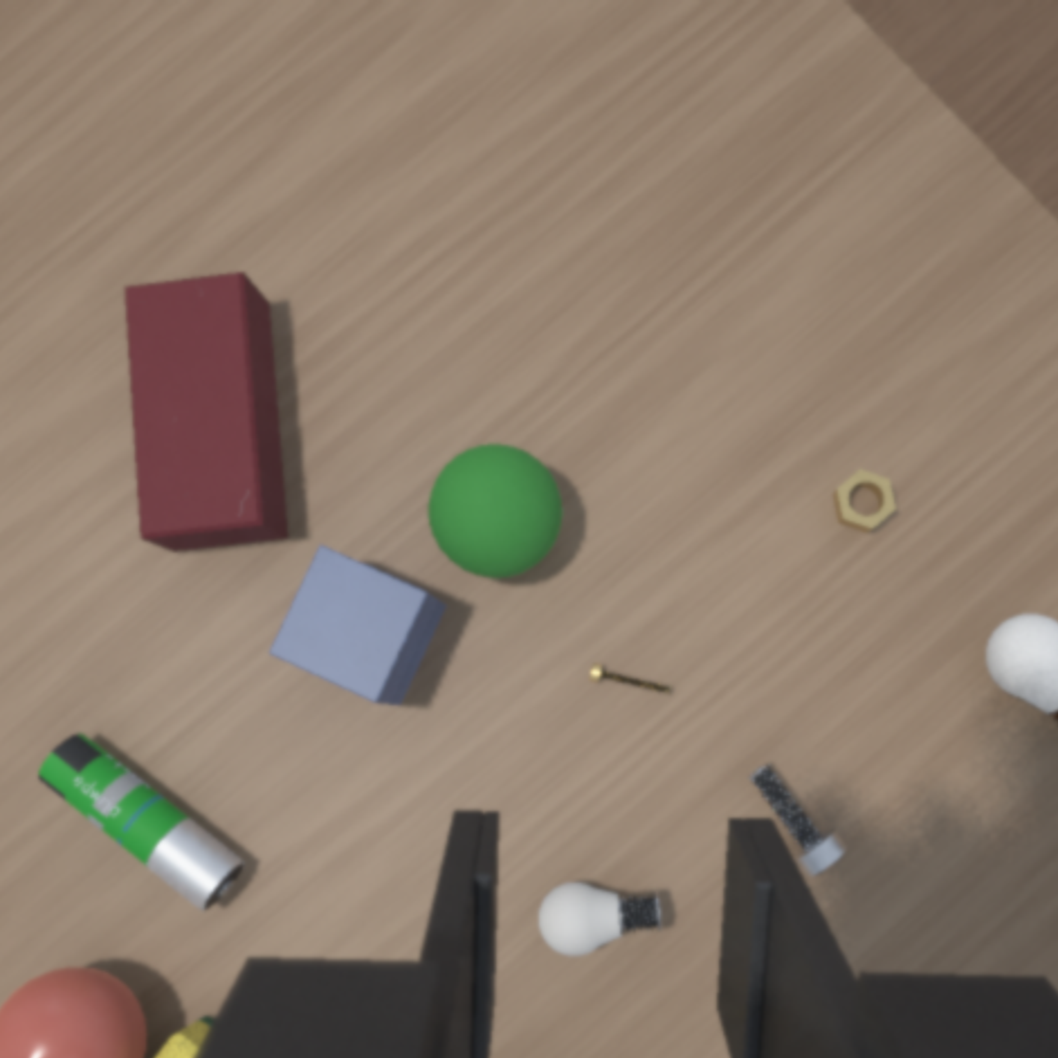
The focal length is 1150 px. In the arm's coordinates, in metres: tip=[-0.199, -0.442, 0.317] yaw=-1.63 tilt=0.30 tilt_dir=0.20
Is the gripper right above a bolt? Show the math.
Bolt: pixel (625, 679)
Spot straight below the gripper: (623, 796)
Error right in the image ≈ -0.001 m
Error up in the image ≈ 0.035 m
Image right, in the arm's axes = (cos(yaw), sin(yaw)) = (cos(-1.63), sin(-1.63)) = (-0.059, -0.998)
Image up, in the arm's axes = (-sin(yaw), cos(yaw)) = (0.998, -0.059)
Move = error right · image right + error up · image up = -0.001 · (-0.059, -0.998) + 0.035 · (0.998, -0.059) = (0.035, -0.001) m
Goal = tip + move = (-0.199, -0.442) + (0.035, -0.001) = (-0.164, -0.443) m
Distance to move = √(0.035² + (-0.001)²) = 0.035 m
Lined up (within 0.02 m)? 0.035 ≥ 0.02, so no
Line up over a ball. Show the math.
Ball: pixel (495, 511)
Spot straight below the gripper: (623, 796)
Error right in the image ≈ -0.038 m
Error up in the image ≈ 0.080 m
Image right, in the arm's axes = (cos(yaw), sin(yaw)) = (cos(-1.63), sin(-1.63)) = (-0.059, -0.998)
Image up, in the arm's axes = (-sin(yaw), cos(yaw)) = (0.998, -0.059)
Move = error right · image right + error up · image up = -0.038 · (-0.059, -0.998) + 0.080 · (0.998, -0.059) = (0.082, 0.033) m
Goal = tip + move = (-0.199, -0.442) + (0.082, 0.033) = (-0.117, -0.409) m
Distance to move = √(0.082² + 0.033²) = 0.088 m
Lined up already (within 0.02 m)? 0.088 ≥ 0.02, so no
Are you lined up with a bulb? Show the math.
Bulb: pixel (591, 917)
Spot straight below the gripper: (623, 796)
Error right in the image ≈ -0.008 m
Error up in the image ≈ -0.034 m
Image right, in the arm's axes = (cos(yaw), sin(yaw)) = (cos(-1.63), sin(-1.63)) = (-0.059, -0.998)
Image up, in the arm's axes = (-sin(yaw), cos(yaw)) = (0.998, -0.059)
Move = error right · image right + error up · image up = -0.008 · (-0.059, -0.998) + (-0.034) · (0.998, -0.059) = (-0.033, 0.010) m
Goal = tip + move = (-0.199, -0.442) + (-0.033, 0.010) = (-0.232, -0.432) m
Distance to move = √((-0.033)² + 0.010²) = 0.034 m
Lined up (within 0.02 m)? 0.034 ≥ 0.02, so no
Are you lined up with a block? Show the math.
Block: pixel (358, 627)
Spot straight below the gripper: (623, 796)
Error right in the image ≈ -0.076 m
Error up in the image ≈ 0.047 m
Image right, in the arm's axes = (cos(yaw), sin(yaw)) = (cos(-1.63), sin(-1.63)) = (-0.059, -0.998)
Image up, in the arm's axes = (-sin(yaw), cos(yaw)) = (0.998, -0.059)
Move = error right · image right + error up · image up = -0.076 · (-0.059, -0.998) + 0.047 · (0.998, -0.059) = (0.051, 0.073) m
Goal = tip + move = (-0.199, -0.442) + (0.051, 0.073) = (-0.148, -0.369) m
Distance to move = √(0.051² + 0.073²) = 0.089 m
Lined up (within 0.02 m)? 0.089 ≥ 0.02, so no
